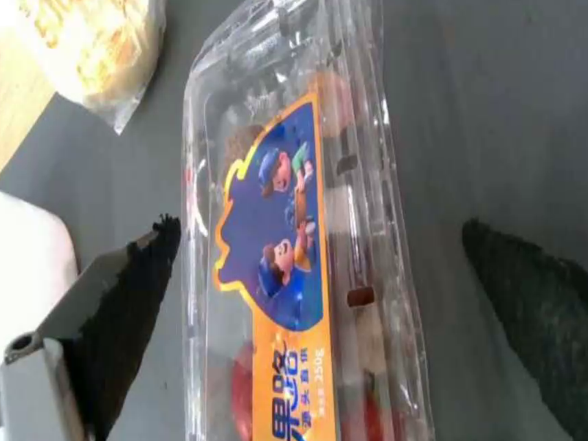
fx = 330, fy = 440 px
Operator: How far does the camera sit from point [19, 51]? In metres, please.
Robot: The camera is 0.50 metres from point [19, 51].
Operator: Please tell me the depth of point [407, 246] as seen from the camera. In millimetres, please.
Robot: Its depth is about 135 millimetres.
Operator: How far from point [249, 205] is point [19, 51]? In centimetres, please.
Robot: Straight line: 56 centimetres.
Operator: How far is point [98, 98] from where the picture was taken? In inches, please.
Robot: About 9 inches from the camera.
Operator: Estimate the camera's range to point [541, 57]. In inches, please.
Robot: Somewhere near 5 inches.
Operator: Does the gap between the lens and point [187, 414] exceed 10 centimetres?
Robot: Yes.
